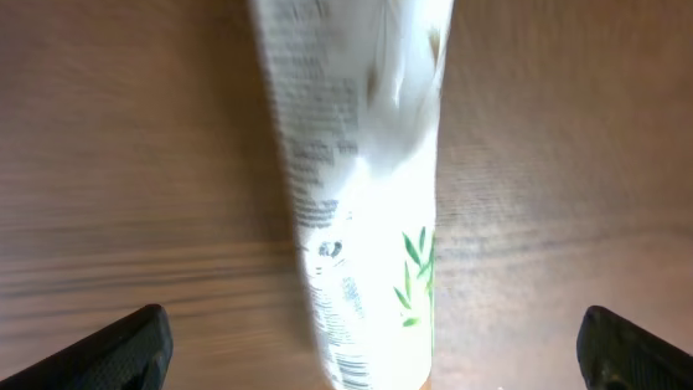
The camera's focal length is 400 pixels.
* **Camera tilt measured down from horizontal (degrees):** 62
